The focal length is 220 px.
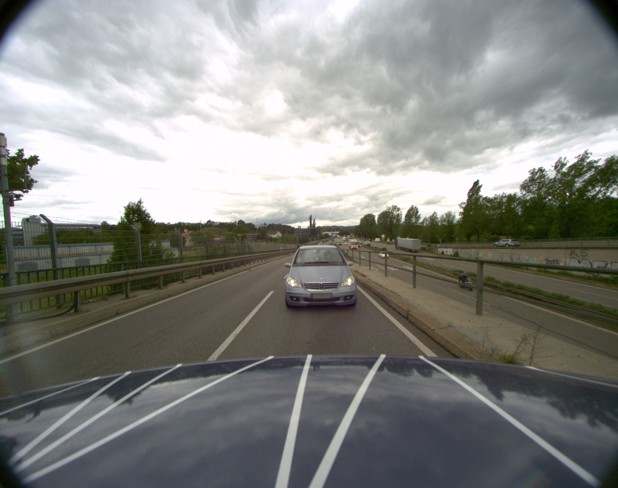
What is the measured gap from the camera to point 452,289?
4.58m

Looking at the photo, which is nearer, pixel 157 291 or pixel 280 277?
pixel 157 291

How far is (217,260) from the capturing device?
13.3 metres

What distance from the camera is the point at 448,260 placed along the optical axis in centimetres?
4728

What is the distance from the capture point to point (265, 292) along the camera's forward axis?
8073 mm

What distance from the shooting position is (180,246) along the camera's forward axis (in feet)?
33.3

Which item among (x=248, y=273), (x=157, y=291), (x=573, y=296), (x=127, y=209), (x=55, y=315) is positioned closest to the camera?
(x=55, y=315)

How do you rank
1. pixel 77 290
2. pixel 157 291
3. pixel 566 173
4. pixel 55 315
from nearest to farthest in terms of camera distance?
pixel 77 290 → pixel 55 315 → pixel 157 291 → pixel 566 173

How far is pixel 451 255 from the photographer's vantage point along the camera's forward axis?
5402 cm

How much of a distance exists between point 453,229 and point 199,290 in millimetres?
90446

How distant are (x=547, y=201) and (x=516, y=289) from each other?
37.3 m

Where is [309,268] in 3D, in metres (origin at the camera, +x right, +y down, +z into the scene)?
(-0.03, 0.59, 5.72)

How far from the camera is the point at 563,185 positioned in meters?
38.9

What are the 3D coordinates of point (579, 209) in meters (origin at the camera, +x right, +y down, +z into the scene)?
(47.97, -6.58, 38.62)

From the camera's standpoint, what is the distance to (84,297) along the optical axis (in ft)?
18.1

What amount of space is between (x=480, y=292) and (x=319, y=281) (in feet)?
9.99

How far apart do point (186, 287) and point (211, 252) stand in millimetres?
4715

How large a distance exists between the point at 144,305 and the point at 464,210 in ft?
247

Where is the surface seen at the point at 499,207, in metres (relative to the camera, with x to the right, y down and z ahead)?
(42.09, -8.64, 48.14)

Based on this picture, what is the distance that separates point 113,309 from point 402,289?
8211 mm

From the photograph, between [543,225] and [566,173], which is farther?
[543,225]

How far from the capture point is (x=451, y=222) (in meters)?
77.5

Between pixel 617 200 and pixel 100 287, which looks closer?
pixel 100 287
